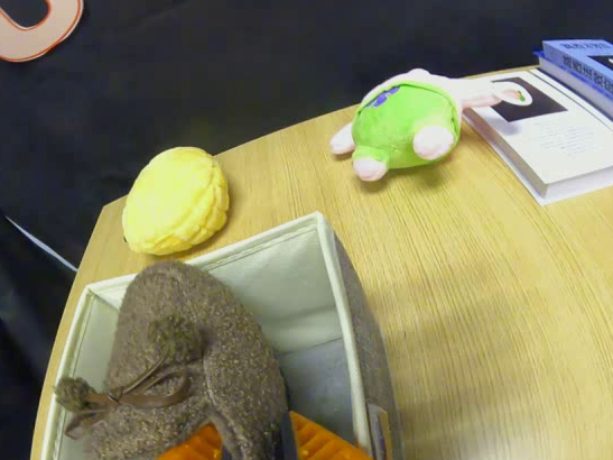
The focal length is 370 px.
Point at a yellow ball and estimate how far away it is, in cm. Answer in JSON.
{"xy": [177, 202], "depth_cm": 42.6}
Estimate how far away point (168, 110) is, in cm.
63.2
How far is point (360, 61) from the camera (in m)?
0.53
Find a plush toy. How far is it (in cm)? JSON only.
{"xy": [401, 131], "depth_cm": 32.9}
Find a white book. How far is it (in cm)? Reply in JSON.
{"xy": [560, 171], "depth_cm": 26.7}
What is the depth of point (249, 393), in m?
0.14
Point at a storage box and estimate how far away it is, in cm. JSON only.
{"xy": [286, 269], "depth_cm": 22.1}
